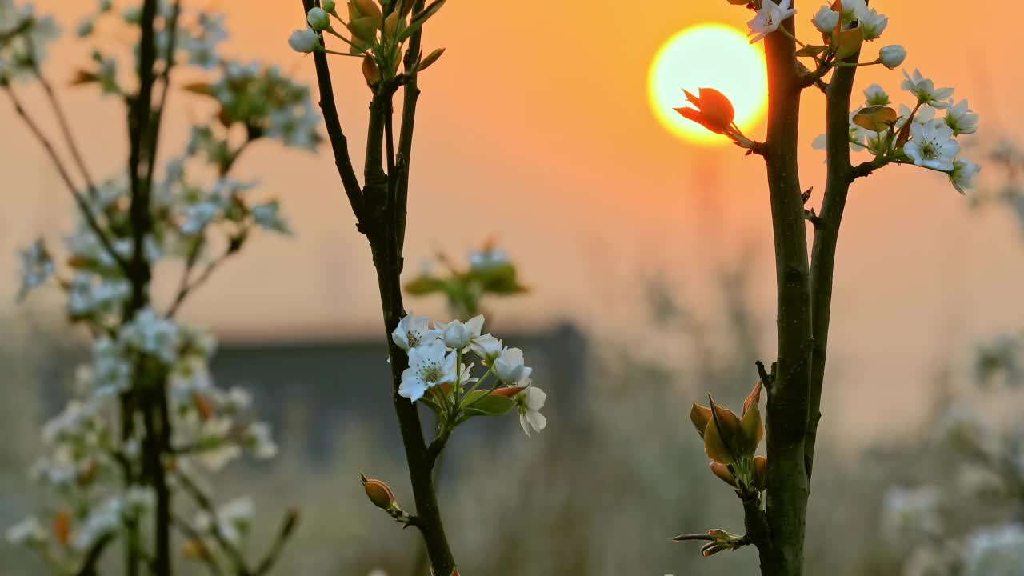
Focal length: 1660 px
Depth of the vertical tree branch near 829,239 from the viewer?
0.879 m
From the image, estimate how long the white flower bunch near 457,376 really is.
0.095 m
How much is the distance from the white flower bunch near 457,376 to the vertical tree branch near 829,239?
0.213 m
